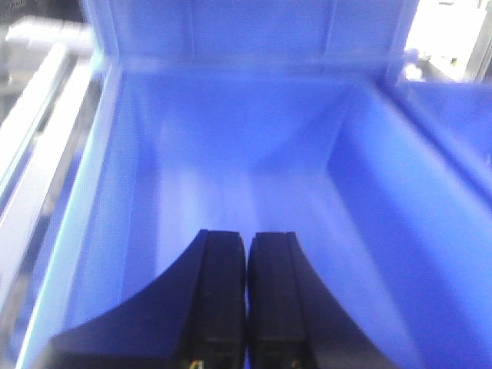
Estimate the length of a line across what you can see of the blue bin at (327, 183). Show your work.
Real size ~ 37.8 cm
Edges: (74, 183), (471, 184)
Size in pixels = sqrt((471 - 74)**2 + (184 - 183)**2) = 397 px
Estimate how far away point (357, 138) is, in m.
0.53
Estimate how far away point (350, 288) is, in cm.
45.9
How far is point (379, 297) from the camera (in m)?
0.45
